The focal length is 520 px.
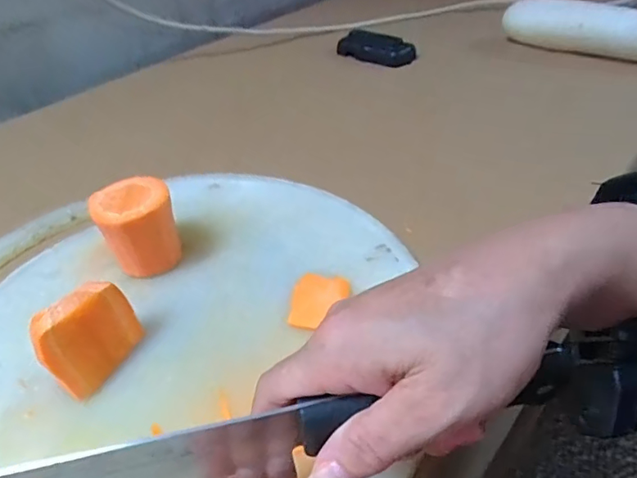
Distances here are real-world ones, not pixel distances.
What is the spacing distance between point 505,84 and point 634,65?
5.74 inches

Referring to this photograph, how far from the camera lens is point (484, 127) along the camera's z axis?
0.724 m

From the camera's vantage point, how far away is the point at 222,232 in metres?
0.397

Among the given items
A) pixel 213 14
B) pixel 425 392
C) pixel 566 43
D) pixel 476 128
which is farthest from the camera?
pixel 213 14

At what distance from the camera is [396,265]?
362mm

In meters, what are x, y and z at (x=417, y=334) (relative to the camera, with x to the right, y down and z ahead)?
(0.032, 0.031, 0.166)

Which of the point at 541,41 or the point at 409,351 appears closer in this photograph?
the point at 409,351

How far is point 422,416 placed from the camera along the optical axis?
0.164 metres

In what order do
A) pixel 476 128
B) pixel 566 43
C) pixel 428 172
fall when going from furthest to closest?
pixel 428 172, pixel 476 128, pixel 566 43

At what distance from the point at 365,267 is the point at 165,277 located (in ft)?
0.460

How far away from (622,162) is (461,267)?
0.652 metres

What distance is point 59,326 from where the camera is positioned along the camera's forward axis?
0.270 meters

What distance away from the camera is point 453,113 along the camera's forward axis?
2.368ft

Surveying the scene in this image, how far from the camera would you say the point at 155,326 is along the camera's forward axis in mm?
324

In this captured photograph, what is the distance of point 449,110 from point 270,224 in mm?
426

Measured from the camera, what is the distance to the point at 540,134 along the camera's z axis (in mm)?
706

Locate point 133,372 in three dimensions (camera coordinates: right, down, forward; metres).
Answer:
(-0.107, 0.077, 0.297)

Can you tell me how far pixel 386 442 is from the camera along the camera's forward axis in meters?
0.169

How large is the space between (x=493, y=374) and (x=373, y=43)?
1.985 ft

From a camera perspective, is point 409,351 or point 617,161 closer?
point 409,351

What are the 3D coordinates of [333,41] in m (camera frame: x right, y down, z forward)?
(0.021, -0.279, 0.728)

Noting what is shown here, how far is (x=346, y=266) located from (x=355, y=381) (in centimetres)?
18.6

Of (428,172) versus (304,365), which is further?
(428,172)
